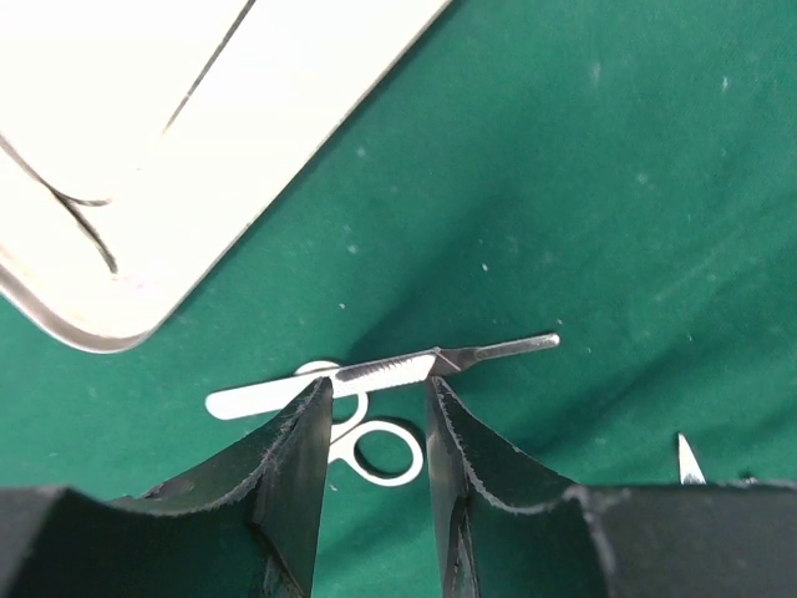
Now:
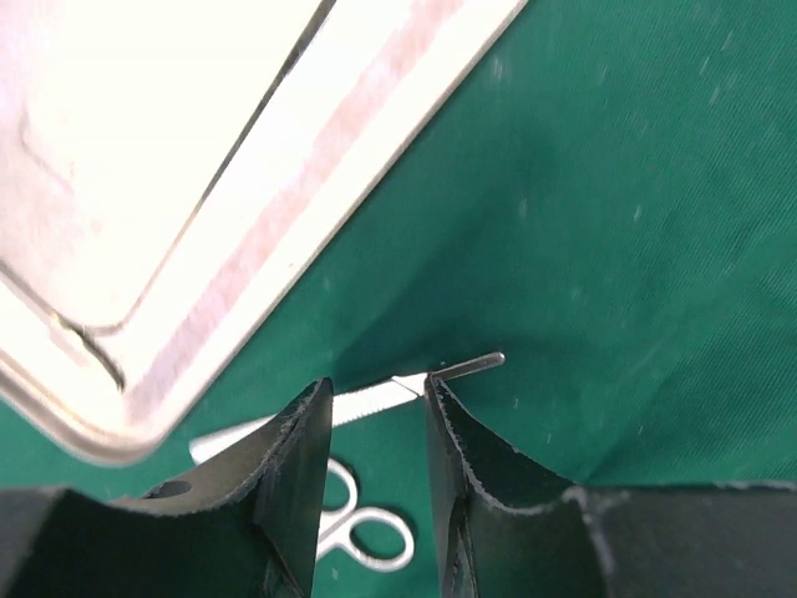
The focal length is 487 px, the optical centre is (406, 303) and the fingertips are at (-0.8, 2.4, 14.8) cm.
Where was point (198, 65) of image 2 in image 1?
out of view
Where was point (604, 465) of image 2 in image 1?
[647, 374]
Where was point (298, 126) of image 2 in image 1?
out of view
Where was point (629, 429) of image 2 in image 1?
[677, 338]
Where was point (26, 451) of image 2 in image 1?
[5, 337]
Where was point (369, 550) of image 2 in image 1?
[373, 463]
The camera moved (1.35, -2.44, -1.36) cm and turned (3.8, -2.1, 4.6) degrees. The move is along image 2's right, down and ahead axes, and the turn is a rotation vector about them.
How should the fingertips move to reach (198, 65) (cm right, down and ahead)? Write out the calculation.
Match in image 1: out of view, so can't triangulate
Estimated depth ≈ 13.0 cm
Right of the camera = (x - centre x) × depth / focal length = (198 - 406) × 13.0 / 487 = -5.6 cm
Down from the camera = (y - centre y) × depth / focal length = (65 - 303) × 13.0 / 487 = -6.4 cm
From the fingertips = (right, down, depth) - fingertips = (-5.6, -6.4, 13.0) - (-0.8, 2.4, 14.8) = (-4.8, -8.8, -1.8) cm
Between the fingers? no
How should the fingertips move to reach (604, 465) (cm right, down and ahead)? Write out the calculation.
Match in image 1: (647, 374)
Lens distortion: small
Corrected for the turn = (647, 374) rotated by (-3.8, 2.1, -4.6) degrees = (679, 388)
Disparity in y = 388 - 465 = -77 px
Pixels from centre = 388 - 303 = 85 px
Depth = (focal length × move down - pixels from centre × move ahead) / disparity = (487 × (-2.44) - 85 × (-1.36)) / (-77) = (-1188.28 - (-115.6)) / (-77) = -1072.68 / (-77) = 13.9 cm
Right of the camera = (x - centre x) × depth / focal length = (604 - 406) × 13.9 / 487 = 5.7 cm
Down from the camera = (y - centre y) × depth / focal length = (465 - 303) × 13.9 / 487 = 4.6 cm
From the fingertips = (right, down, depth) - fingertips = (5.7, 4.6, 13.9) - (-0.8, 2.4, 14.8) = (6.5, 2.2, -0.9) cm
Between the fingers? no
